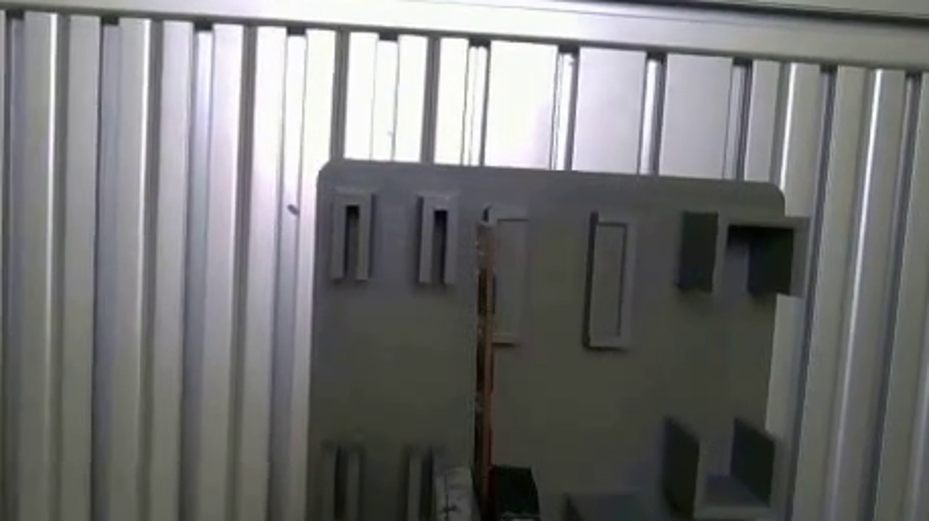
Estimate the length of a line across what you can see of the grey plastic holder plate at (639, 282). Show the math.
Physical size ~ 20.5 cm
Edges: (313, 351), (769, 366)
Apparent size = sqrt((769 - 313)**2 + (366 - 351)**2) = 456 px
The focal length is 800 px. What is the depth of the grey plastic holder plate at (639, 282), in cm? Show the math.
Depth = focal length * physical size / apparent size = 800 * 20.5 / 456 = 36.0 cm
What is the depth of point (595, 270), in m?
0.34
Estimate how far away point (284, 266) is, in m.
0.35
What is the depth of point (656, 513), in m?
0.36
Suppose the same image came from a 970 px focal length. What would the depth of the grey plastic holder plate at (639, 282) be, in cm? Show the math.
Depth = focal length * physical size / apparent size = 970 * 20.5 / 456 = 43.6 cm
